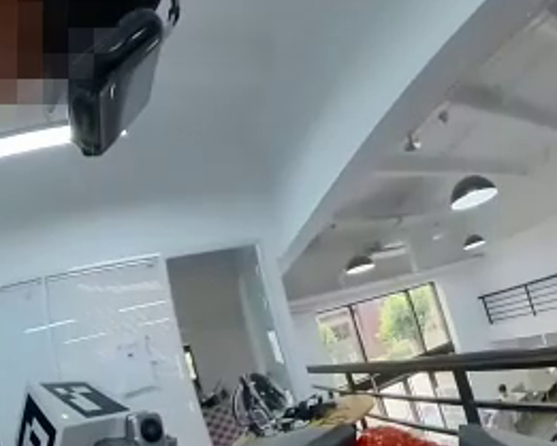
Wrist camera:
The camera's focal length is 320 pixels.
Which object lies further away from the lens, point (496, 205) or point (280, 205)? Tell me briefly.
I'd go with point (496, 205).
please estimate depth for point (272, 103)
Tell me briefly.
Roughly 319 centimetres.
Which sits closer to the camera, point (357, 52) or point (532, 52), in this frame? Tell me briefly.
Point (357, 52).
Now determine: point (265, 402) or point (280, 165), which is farther from the camera? Tell me briefly.
The more distant is point (280, 165).
Estimate how far point (265, 402) lies from point (280, 205) in the physical scene. Tell me briefly.
Estimated: 186 centimetres.
Checking: how far is point (280, 165) from point (532, 52)? Tell me briefly.
Somewhere around 311 centimetres.
